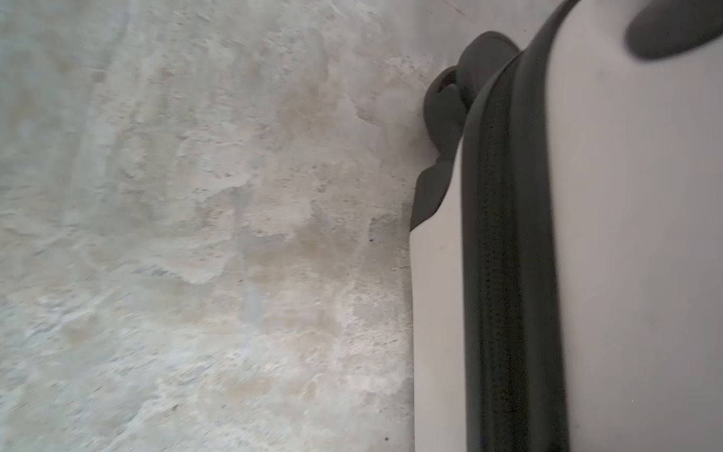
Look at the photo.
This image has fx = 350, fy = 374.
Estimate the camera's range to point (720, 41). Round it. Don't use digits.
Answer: Seven centimetres
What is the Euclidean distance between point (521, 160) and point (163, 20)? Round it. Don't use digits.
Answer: Nineteen centimetres
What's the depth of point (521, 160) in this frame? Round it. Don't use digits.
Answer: Ten centimetres
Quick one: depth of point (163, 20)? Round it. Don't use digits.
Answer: Twenty centimetres
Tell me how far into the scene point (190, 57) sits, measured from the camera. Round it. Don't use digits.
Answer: Twenty centimetres
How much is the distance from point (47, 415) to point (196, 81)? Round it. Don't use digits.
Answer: Sixteen centimetres
